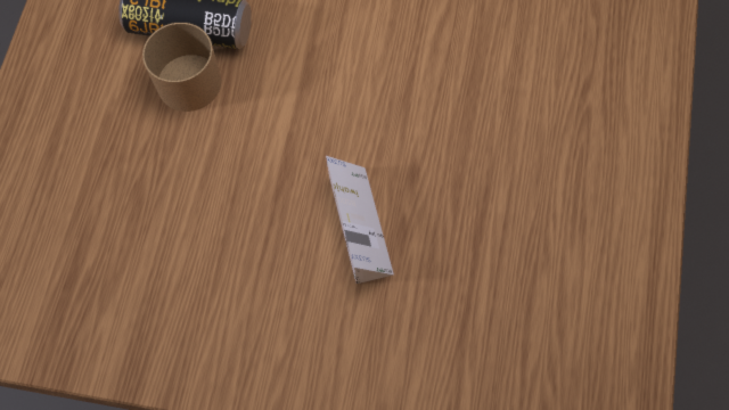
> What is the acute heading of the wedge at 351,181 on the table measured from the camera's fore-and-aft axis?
9 degrees
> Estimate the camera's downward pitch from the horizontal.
66 degrees
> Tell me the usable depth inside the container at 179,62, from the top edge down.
5.8 cm
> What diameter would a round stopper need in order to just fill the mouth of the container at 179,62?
6.8 cm
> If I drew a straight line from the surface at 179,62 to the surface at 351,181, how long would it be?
24.5 cm
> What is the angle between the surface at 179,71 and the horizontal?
0 degrees
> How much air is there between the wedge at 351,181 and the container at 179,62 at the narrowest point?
15.5 cm
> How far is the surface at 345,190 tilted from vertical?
39 degrees
